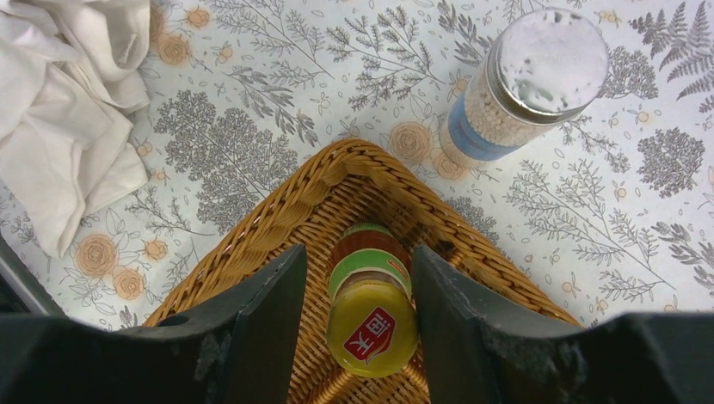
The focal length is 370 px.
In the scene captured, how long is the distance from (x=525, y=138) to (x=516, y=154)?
0.115 metres

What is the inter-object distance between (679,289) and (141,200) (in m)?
0.483

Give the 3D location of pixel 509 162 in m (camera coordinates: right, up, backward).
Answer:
(0.136, 0.036, -0.331)

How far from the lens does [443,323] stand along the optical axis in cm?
9.1

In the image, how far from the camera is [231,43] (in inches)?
13.81

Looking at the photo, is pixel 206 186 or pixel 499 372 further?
pixel 206 186

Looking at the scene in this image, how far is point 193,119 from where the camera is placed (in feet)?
1.134

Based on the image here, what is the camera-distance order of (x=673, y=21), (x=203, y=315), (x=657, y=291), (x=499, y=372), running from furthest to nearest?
(x=673, y=21)
(x=657, y=291)
(x=203, y=315)
(x=499, y=372)

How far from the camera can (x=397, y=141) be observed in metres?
0.336

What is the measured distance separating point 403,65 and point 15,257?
400 millimetres

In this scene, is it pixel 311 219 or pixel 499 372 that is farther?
pixel 311 219

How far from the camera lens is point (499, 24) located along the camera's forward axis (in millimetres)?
342

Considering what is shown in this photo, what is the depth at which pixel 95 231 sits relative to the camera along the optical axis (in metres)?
0.339

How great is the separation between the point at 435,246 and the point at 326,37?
21.6 cm

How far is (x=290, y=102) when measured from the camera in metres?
0.343

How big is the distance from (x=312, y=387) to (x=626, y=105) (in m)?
0.371

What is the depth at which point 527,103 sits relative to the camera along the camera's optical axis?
18.4 cm

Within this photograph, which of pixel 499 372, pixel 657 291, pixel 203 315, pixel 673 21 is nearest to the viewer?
pixel 499 372

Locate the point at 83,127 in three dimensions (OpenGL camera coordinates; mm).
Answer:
(-231, 63, -312)

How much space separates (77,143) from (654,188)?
48.9 centimetres

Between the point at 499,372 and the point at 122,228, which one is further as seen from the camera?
the point at 122,228

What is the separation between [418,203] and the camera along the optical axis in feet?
0.886

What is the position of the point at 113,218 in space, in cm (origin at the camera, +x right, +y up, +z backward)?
(-22.4, -1.5, -34.0)
